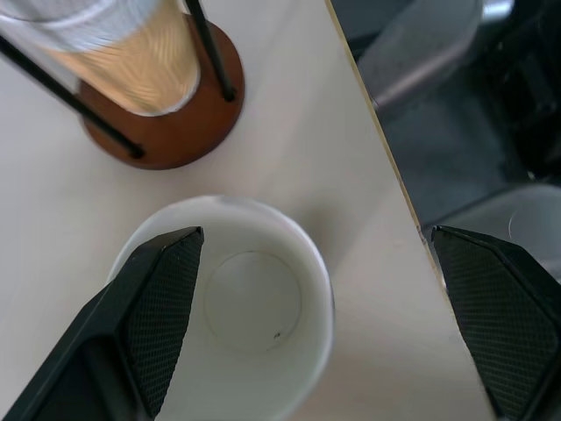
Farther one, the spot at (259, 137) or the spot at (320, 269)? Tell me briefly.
The spot at (259, 137).
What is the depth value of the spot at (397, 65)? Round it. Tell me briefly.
Roughly 41 centimeters from the viewpoint.
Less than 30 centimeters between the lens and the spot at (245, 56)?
yes
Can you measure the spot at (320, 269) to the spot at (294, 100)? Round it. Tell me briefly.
Just about 14 centimeters.
